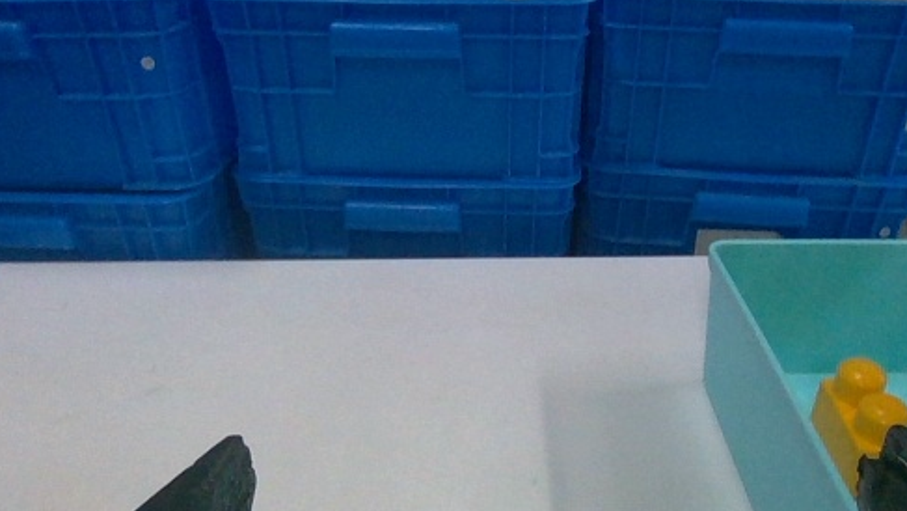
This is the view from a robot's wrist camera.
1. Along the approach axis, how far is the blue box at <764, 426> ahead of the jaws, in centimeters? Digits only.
20.5
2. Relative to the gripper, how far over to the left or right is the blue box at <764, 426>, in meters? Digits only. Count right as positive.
+0.122
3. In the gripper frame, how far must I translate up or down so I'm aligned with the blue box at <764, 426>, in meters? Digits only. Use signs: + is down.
+0.182
